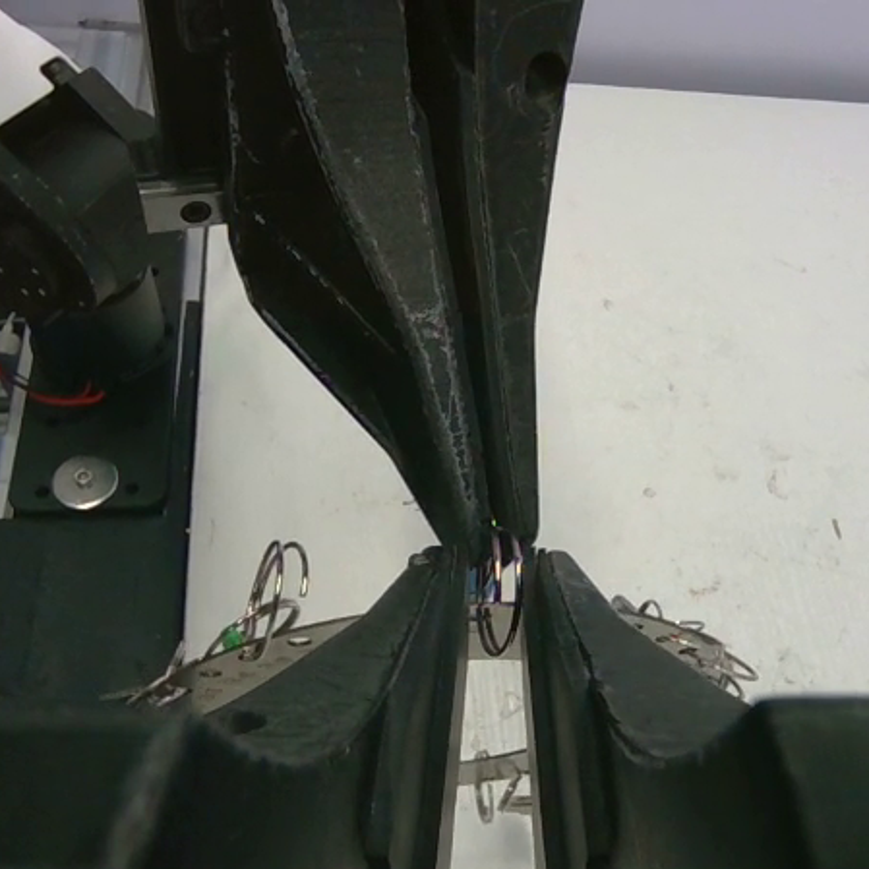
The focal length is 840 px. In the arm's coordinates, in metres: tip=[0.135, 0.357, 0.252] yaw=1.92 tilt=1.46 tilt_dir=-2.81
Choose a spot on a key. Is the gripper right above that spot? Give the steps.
Key: pixel (486, 573)
Going straight down, the gripper lands at: (493, 566)
Error right in the picture ≈ -0.002 m
Error up in the picture ≈ -0.002 m
Picture right, in the arm's axes = (cos(yaw), sin(yaw)) = (cos(1.92), sin(1.92)) = (-0.342, 0.940)
Picture up, in the arm's axes = (-sin(yaw), cos(yaw)) = (-0.940, -0.342)
Move = error right × picture right + error up × picture up = -0.002 × (-0.342, 0.940) + (-0.002) × (-0.940, -0.342) = (0.003, -0.001) m
Target = tip + move = (0.135, 0.357) + (0.003, -0.001) = (0.138, 0.356) m
Distance to move = √(0.003² + (-0.001)²) = 0.003 m
Lined up (within 0.02 m)? 0.003 < 0.02, so yes
